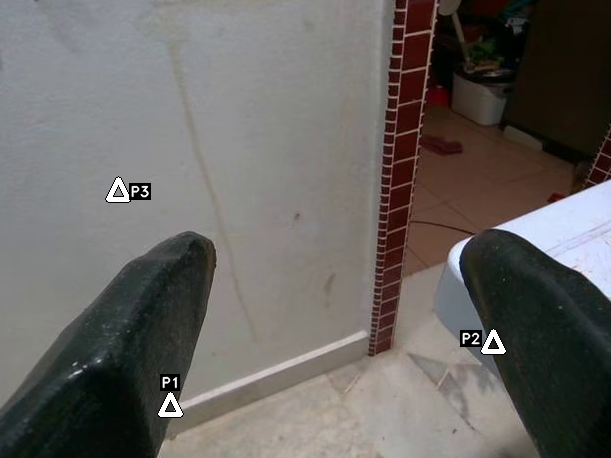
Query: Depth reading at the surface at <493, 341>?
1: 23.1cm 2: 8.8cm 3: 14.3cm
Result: 2
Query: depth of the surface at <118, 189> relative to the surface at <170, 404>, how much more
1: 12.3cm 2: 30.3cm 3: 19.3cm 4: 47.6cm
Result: 4
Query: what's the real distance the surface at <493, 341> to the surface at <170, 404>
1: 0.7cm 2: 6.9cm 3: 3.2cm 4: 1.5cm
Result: 2
